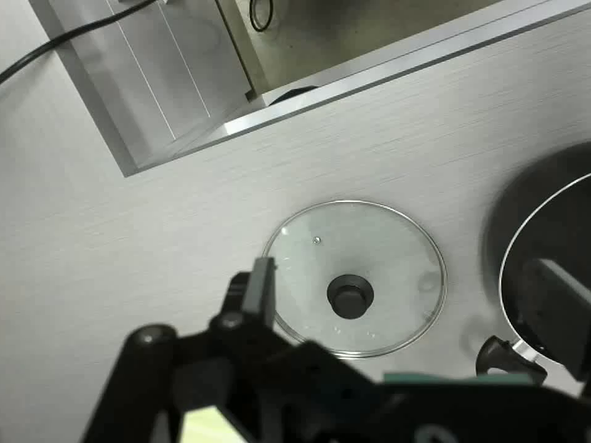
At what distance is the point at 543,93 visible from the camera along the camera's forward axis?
0.474 m

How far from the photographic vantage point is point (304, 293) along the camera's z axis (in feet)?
2.091

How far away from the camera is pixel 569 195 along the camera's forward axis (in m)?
0.501

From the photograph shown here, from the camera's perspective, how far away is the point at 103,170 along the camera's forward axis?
2.012ft

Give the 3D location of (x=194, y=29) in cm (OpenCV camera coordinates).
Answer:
(-22.5, -42.8, 101.8)

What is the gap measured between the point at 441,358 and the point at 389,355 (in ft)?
0.243

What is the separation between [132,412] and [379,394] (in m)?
0.047

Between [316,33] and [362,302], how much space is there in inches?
43.08

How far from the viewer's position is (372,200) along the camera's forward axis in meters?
0.560

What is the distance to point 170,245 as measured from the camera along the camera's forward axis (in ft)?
2.113

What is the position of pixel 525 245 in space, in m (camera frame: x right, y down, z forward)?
(0.274, 0.029, 0.529)

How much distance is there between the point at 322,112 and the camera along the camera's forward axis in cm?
52.7

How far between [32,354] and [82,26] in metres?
0.553

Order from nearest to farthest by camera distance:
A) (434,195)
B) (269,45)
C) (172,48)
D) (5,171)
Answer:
(434,195) → (5,171) → (172,48) → (269,45)

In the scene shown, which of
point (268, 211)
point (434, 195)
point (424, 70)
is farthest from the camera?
point (268, 211)

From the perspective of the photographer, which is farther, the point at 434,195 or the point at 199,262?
the point at 199,262

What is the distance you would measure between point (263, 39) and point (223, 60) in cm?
34.0

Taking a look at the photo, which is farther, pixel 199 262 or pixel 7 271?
pixel 7 271

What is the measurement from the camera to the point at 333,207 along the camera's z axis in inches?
22.52

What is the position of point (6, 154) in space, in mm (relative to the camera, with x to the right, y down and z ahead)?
(-393, -92, 632)

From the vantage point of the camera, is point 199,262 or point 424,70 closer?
point 424,70

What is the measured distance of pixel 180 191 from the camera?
0.605 meters

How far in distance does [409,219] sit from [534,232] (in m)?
0.146
